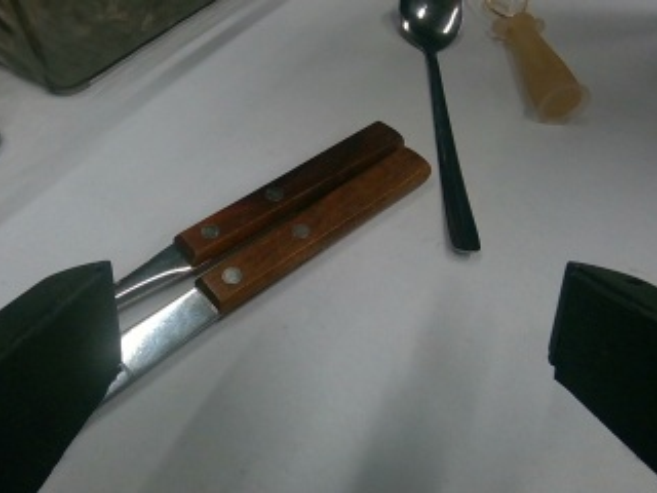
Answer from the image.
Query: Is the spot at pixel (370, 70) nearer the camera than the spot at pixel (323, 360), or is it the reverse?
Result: the spot at pixel (323, 360)
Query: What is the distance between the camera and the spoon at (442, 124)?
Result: 20.2cm
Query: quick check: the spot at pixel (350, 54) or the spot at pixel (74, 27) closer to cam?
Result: the spot at pixel (74, 27)
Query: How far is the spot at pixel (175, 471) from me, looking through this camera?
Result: 10.9cm
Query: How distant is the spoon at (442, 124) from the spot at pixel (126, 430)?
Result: 17.0cm
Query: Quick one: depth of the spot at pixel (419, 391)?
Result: 13.0cm
